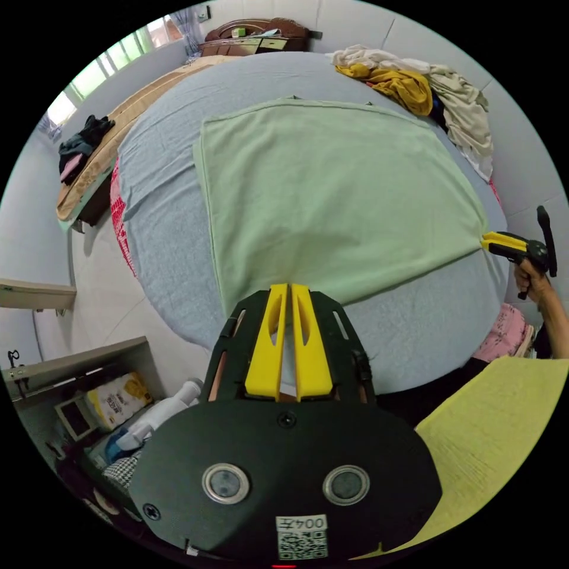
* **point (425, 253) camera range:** 0.20 m
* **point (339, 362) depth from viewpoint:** 0.07 m
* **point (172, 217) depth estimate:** 0.20 m
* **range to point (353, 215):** 0.20 m
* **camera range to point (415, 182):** 0.21 m
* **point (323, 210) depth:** 0.19 m
